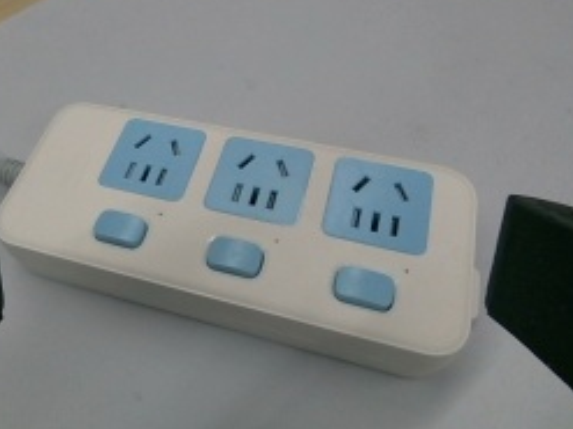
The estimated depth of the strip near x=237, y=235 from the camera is 17 cm.
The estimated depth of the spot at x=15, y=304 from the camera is 18 cm.
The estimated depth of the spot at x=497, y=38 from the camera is 27 cm.
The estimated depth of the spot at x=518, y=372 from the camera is 18 cm.
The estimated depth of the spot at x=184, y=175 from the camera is 18 cm.
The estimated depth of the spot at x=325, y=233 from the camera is 17 cm.
